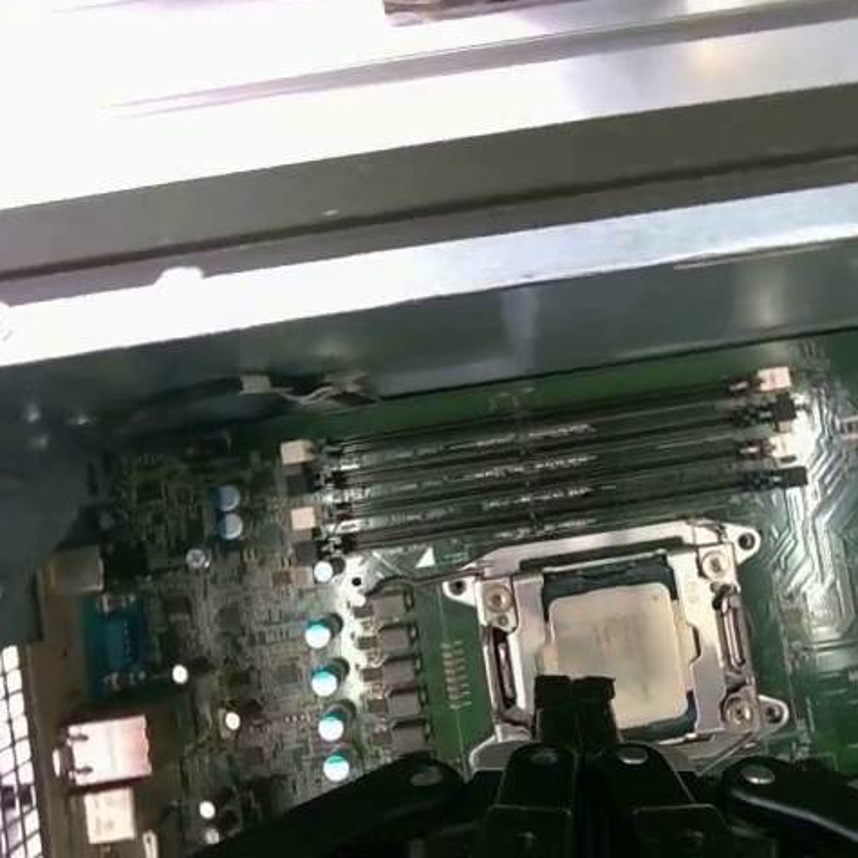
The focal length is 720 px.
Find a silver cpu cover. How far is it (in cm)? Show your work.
Position in the image: (660, 627)
Endpoints: (488, 672), (747, 632)
Apparent span = √((747 − 488)² + (672 − 632)²) = 262 px
True span ≈ 8.2 cm
Depth = focal length × true span / apparent span = 720 × 8.2 / 262 = 22.5 cm
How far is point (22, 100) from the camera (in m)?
0.26
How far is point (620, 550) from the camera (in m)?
0.23
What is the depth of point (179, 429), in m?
0.22
